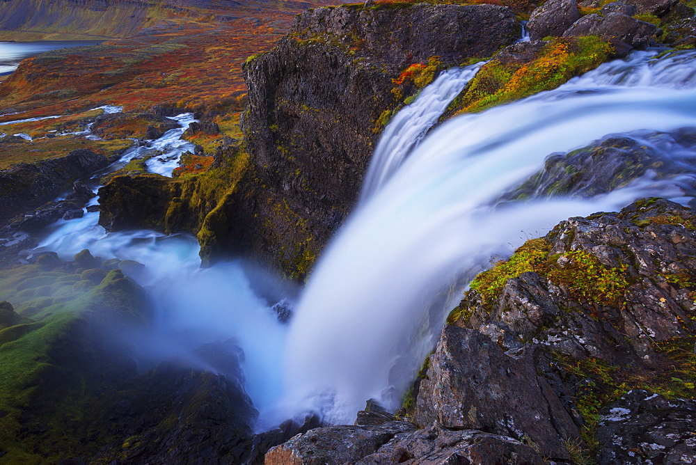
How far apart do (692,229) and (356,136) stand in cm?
1269

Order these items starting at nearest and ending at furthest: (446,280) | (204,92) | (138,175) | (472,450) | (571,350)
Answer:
(472,450) → (571,350) → (446,280) → (138,175) → (204,92)

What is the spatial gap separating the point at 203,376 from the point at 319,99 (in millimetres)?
13333

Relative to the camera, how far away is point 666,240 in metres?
4.95

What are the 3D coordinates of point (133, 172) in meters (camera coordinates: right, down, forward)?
(-21.00, -5.91, 33.31)

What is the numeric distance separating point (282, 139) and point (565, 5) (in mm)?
13867

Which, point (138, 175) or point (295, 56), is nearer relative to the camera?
point (295, 56)

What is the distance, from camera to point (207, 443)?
942 centimetres

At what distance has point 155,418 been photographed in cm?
1042

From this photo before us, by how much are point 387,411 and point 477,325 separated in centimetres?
271

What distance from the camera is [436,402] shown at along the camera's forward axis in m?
4.05

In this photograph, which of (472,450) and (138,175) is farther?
(138,175)

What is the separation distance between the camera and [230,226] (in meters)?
21.1

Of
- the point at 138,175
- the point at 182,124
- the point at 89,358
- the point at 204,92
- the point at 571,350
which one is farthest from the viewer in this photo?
the point at 204,92

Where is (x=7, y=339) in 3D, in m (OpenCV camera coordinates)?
(-11.17, 3.50, 11.13)

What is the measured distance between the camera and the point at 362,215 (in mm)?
14250

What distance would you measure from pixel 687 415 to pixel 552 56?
11931 mm

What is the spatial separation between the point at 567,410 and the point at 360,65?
14948 millimetres

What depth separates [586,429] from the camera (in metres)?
3.79

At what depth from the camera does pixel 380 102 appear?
14969 mm

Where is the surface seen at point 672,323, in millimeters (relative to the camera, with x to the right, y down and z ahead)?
(4148, 1160, 4336)

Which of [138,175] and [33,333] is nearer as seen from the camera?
[33,333]

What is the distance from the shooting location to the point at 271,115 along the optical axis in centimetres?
1900
